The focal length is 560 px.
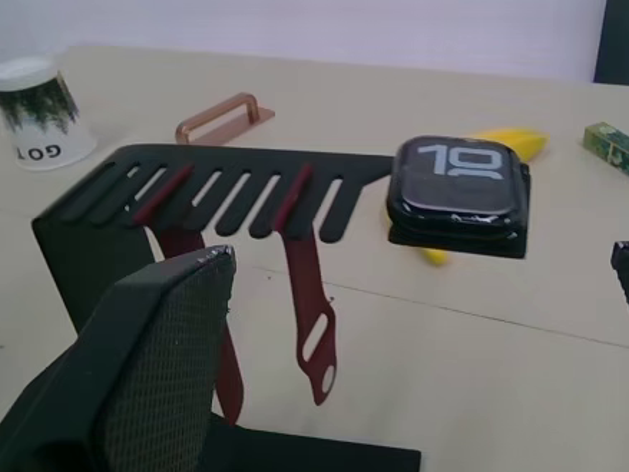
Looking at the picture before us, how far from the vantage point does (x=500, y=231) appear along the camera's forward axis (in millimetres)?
126

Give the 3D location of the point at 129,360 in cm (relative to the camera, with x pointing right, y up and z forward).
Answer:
(-2.1, -1.4, 6.6)

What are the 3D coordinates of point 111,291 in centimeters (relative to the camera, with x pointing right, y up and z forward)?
(-2.7, -0.7, 7.7)

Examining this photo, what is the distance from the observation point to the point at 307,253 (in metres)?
0.16

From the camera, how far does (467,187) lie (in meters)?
0.14

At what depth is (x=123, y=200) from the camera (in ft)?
0.59

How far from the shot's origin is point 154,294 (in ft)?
0.25

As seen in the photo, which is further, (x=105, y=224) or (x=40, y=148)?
(x=40, y=148)

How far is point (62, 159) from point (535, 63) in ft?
2.04

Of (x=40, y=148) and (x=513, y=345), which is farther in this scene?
(x=40, y=148)

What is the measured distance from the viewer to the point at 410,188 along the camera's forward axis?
0.14 m

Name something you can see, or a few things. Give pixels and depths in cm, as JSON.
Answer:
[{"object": "black slotted stand", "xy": [217, 188], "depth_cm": 18.0}, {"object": "white paper cup", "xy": [37, 114], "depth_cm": 54.0}]

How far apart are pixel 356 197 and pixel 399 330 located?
0.619 ft

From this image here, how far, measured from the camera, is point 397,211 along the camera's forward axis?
134 millimetres

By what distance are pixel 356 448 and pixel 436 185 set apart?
18.5 cm

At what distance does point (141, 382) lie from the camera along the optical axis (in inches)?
2.67

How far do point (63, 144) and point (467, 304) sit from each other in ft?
1.38

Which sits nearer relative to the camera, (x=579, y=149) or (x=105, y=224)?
(x=105, y=224)
